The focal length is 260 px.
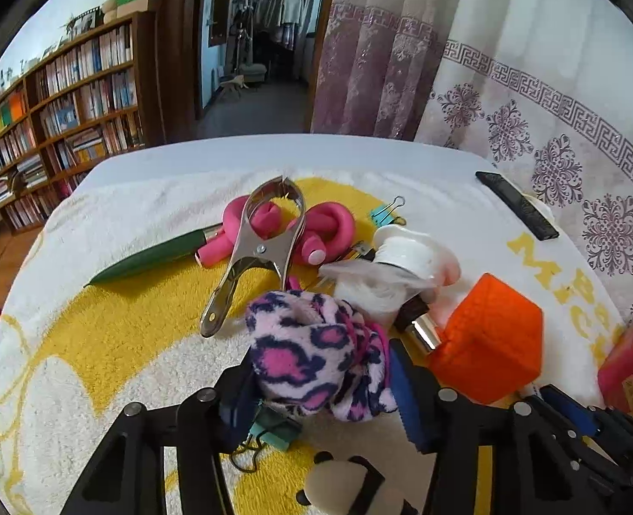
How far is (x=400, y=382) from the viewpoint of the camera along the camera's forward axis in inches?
3.43

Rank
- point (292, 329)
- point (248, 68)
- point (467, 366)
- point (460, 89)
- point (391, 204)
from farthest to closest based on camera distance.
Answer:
point (248, 68) → point (460, 89) → point (391, 204) → point (467, 366) → point (292, 329)

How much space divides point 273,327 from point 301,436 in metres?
0.07

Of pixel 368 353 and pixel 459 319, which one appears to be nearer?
pixel 368 353

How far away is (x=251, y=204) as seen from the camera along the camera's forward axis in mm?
170

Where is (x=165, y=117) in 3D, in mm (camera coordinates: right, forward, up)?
(-879, 1193, 824)

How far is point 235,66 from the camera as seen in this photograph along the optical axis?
2851 mm

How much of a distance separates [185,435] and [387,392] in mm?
79

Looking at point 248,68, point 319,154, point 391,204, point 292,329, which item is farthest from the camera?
point 248,68

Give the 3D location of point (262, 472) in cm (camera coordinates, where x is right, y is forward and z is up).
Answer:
(-2.8, 9.6, -10.5)

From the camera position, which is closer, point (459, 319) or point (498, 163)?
point (459, 319)

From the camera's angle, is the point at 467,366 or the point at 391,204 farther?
the point at 391,204

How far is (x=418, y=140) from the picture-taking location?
53.8cm

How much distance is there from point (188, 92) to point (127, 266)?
62.60 inches

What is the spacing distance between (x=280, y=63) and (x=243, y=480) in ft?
14.89

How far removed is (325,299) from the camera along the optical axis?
108 mm

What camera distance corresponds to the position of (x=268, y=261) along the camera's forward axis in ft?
0.51

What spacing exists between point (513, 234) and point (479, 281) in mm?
201

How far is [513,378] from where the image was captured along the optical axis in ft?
0.34

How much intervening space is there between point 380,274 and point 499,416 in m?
0.09

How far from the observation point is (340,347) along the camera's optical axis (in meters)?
0.09

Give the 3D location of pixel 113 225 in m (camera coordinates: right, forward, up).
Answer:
(-0.208, 0.210, 0.036)

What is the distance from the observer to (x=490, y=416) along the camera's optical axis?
5.9cm
